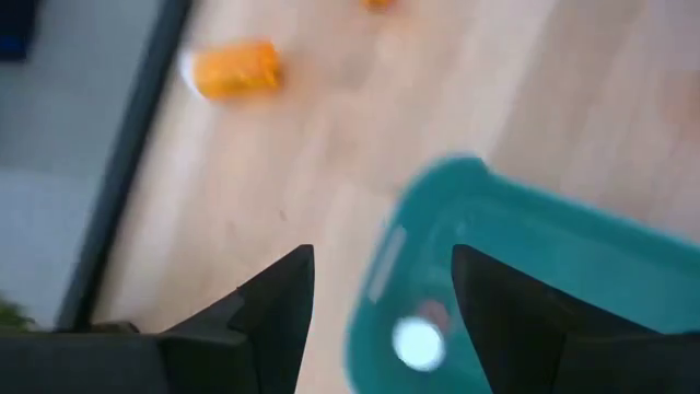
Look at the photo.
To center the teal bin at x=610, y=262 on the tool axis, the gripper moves 147 millimeters right and 53 millimeters down.
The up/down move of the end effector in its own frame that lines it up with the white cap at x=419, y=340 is 81 millimeters down.
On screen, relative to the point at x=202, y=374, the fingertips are higher.
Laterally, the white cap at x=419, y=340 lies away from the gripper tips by 26 millimeters right.
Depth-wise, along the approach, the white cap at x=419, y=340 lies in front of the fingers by 57 millimeters.
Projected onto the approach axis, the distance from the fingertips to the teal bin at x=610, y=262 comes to 93 millimeters.
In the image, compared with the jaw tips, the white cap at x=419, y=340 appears lower.
